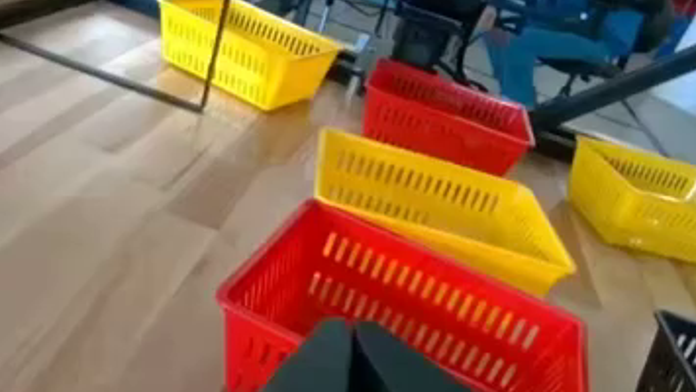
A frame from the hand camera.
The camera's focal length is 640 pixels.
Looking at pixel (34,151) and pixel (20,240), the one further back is pixel (34,151).
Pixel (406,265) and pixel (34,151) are 252mm apart.
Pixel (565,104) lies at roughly 724mm from the camera.
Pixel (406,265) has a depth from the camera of 331mm.
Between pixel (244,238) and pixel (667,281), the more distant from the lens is pixel (667,281).
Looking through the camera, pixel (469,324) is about 328mm away.
